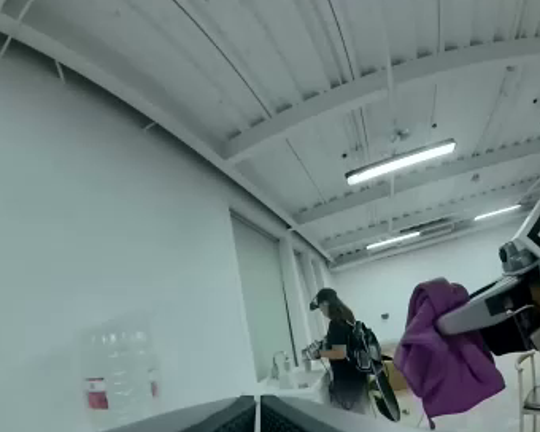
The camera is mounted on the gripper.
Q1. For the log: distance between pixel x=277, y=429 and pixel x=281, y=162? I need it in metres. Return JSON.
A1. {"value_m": 2.483}

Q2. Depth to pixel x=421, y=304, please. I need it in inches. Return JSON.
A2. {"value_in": 9.9}

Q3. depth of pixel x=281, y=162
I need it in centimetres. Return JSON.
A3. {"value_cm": 247.2}

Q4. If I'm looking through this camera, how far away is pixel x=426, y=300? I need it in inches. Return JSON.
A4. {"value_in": 9.6}

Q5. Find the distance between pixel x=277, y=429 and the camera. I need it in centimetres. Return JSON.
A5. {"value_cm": 7.2}

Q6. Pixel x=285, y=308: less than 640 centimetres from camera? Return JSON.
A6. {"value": true}

